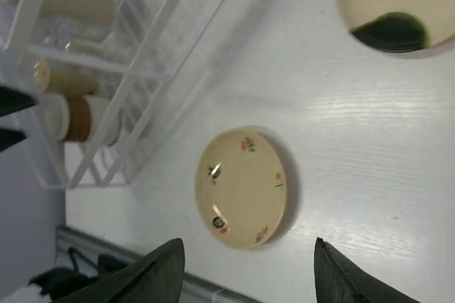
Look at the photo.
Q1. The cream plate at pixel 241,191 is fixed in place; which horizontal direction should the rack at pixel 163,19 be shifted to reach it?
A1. Right.

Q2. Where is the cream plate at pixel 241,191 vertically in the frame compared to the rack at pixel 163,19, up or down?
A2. Down.

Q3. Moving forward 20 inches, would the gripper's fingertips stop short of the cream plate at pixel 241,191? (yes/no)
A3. No.

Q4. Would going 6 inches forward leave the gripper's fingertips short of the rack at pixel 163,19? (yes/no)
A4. Yes.

